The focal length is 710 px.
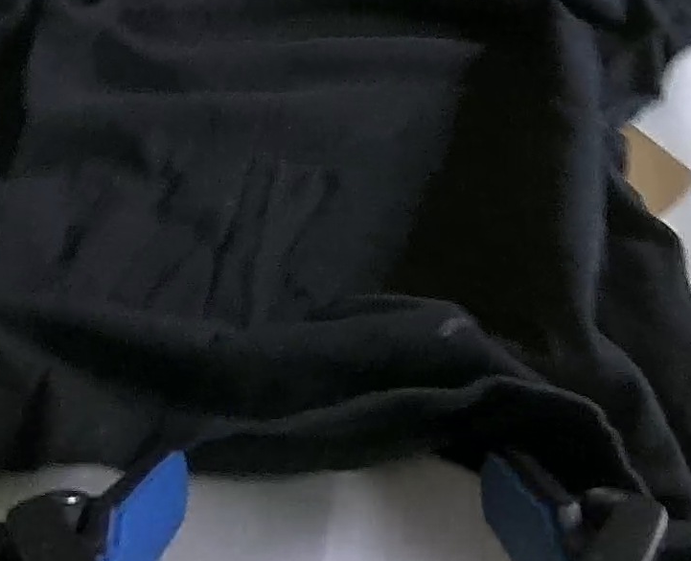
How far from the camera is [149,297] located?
0.219 metres

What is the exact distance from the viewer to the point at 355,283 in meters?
0.218

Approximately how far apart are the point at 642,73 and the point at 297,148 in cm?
13.9

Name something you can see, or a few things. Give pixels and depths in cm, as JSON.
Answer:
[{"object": "shirt", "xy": [317, 170], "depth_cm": 24.5}]

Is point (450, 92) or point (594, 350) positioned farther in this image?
point (450, 92)

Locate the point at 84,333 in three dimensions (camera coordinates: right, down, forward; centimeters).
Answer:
(-7.3, 1.5, 19.2)

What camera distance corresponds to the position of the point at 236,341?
0.185 meters

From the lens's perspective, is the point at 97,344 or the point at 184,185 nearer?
the point at 97,344

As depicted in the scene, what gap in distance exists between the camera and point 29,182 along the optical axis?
0.245 m

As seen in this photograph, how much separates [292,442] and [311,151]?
0.363 feet

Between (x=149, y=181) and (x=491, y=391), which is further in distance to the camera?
(x=149, y=181)

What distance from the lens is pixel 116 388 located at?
191 millimetres

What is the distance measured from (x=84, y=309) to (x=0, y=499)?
63mm

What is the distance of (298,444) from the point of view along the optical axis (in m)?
0.179

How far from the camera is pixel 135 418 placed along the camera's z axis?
186 millimetres

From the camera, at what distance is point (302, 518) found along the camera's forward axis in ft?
0.603

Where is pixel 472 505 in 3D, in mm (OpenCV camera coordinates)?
(34, 61, 184)

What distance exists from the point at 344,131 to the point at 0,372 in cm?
14.2
